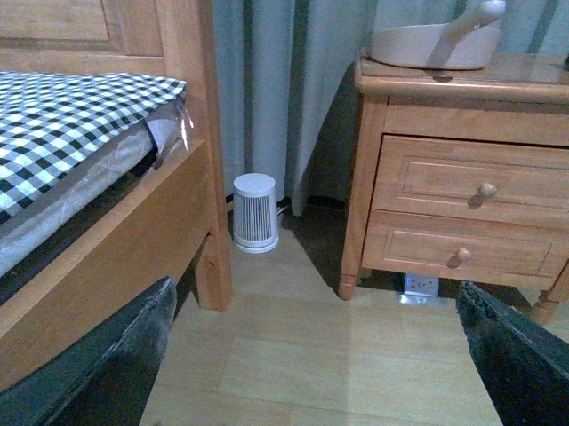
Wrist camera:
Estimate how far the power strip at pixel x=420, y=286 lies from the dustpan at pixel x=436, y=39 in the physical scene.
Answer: 0.501 meters
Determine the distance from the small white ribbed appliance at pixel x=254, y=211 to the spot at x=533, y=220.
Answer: 0.610 meters
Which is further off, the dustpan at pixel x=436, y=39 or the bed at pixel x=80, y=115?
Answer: The dustpan
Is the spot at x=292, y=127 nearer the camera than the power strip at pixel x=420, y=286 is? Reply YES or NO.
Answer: NO
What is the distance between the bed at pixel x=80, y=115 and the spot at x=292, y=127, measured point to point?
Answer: 0.646 meters
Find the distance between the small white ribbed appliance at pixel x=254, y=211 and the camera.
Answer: 0.941 meters
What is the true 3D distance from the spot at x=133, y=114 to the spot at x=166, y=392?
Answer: 0.497 meters
